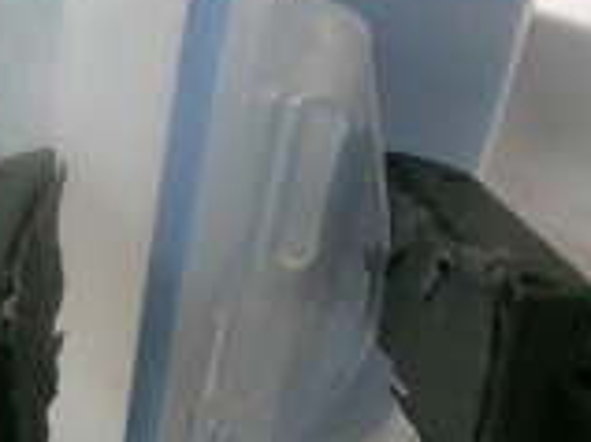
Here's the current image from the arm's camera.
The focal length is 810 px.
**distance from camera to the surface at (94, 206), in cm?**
9.5 centimetres

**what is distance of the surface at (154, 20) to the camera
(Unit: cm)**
8.3 centimetres

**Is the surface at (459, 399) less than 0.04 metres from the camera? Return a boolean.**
false

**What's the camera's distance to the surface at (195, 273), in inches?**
3.3 inches

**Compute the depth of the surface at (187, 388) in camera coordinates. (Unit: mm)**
90 millimetres

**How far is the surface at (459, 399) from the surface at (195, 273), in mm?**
29 millimetres

